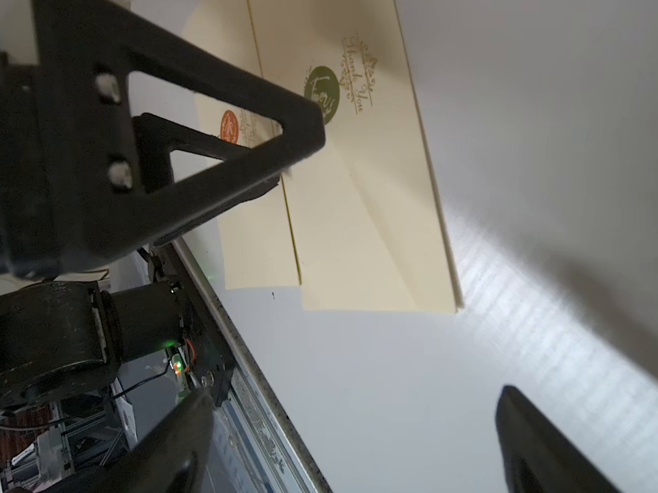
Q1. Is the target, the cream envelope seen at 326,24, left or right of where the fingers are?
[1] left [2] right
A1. [1]

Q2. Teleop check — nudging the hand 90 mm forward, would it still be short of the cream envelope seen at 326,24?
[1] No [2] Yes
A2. [2]

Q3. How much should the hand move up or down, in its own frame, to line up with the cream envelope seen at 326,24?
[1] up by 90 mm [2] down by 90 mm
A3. [1]

